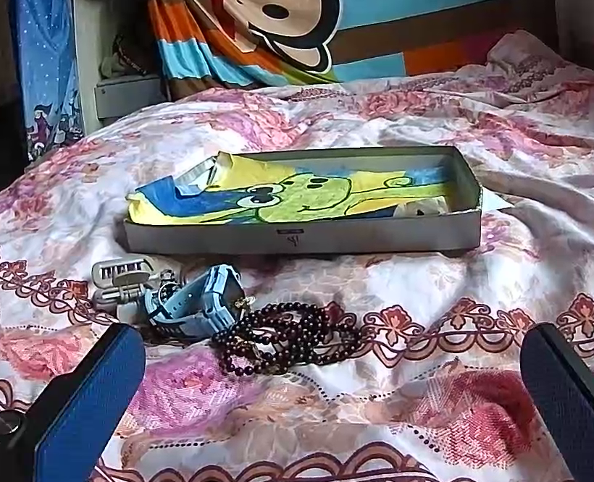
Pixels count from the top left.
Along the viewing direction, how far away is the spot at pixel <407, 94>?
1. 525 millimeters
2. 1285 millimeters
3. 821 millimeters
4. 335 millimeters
2
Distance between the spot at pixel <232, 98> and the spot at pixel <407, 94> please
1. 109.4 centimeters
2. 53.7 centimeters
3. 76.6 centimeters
2
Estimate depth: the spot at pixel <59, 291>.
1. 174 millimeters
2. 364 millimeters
2
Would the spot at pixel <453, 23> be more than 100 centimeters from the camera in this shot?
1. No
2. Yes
2
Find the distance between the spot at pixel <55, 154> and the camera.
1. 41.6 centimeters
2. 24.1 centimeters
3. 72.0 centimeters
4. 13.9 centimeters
3
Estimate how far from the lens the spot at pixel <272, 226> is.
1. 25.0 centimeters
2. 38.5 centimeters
2
